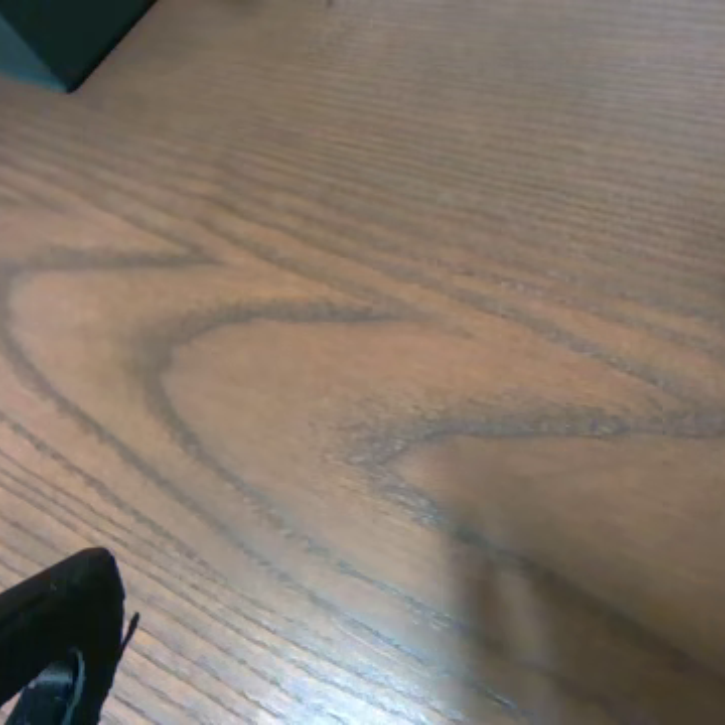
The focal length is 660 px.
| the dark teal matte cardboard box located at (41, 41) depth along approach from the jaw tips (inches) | 10.2 |
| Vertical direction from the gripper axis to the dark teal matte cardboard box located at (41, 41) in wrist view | up |
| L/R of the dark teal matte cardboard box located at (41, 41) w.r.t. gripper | left |
